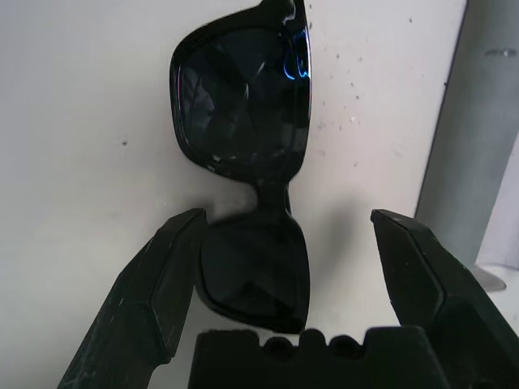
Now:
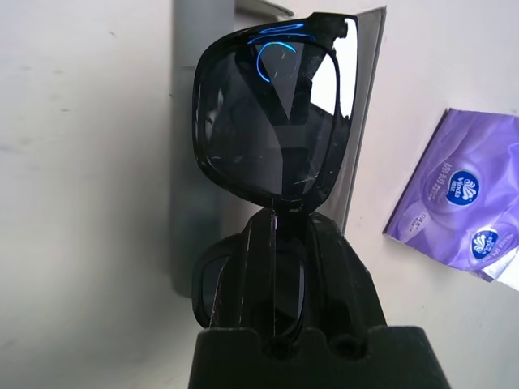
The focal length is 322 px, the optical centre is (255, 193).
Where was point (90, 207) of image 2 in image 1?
[354, 194]
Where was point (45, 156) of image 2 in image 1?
[333, 142]
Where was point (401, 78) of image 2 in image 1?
out of view
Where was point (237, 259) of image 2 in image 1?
on the gripper
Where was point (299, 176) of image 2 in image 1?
moved
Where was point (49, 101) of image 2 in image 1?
[348, 90]
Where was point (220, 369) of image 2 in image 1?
on the gripper
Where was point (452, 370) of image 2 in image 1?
out of view
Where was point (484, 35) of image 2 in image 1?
out of view
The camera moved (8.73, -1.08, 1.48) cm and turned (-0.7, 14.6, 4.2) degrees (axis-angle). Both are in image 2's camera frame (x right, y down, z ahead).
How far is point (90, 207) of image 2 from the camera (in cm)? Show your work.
In image 1: (354, 194)
Lens distortion: small
With the camera's turn undone = (354, 194) rotated by (0.7, -14.6, -4.2) degrees = (269, 186)
Disparity in x = 269 - 90 = 179 px
Pixels from centre = 269 - 255 = 14 px
Depth = (focal length * move right - pixels from centre * move ahead) / disparity = (322 * 8.73 - 14 * 1.48) / 179 = (2811.06 - 20.72) / 179 = 2790.34 / 179 = 15.6 cm
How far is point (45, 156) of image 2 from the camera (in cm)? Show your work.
In image 1: (333, 142)
Lens distortion: small
With the camera's turn undone = (333, 142) rotated by (0.7, -14.6, -4.2) degrees = (246, 137)
Disparity in x = 246 - 45 = 201 px
Pixels from centre = 246 - 255 = -9 px
Depth = (focal length * move right - pixels from centre * move ahead) / disparity = (322 * 8.73 - (-9) * 1.48) / 201 = (2811.06 - (-13.32)) / 201 = 2824.38 / 201 = 14.1 cm
